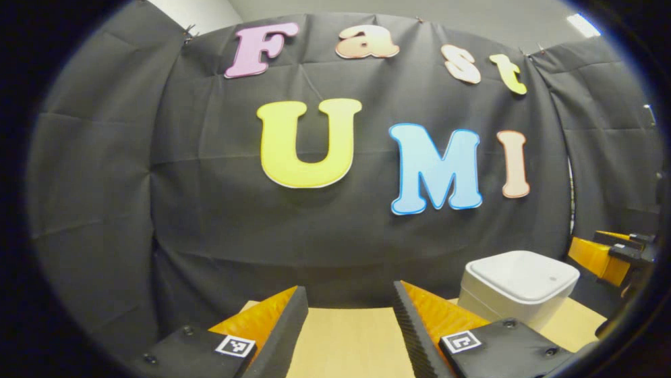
Q: i need the depth for the spot at <212, 300>
No need to be exact. Tell me briefly.
A: Estimated at 67 cm.
Q: What is the direct line distance between the spot at <217, 203> and the spot at <354, 273>? No need to be exact. Tell me briefly.
A: Close to 55 cm.
Q: How far into the scene is the spot at <444, 310>, counting from the camera? No need to be exact. Tell me briefly.
A: Looks like 9 cm.
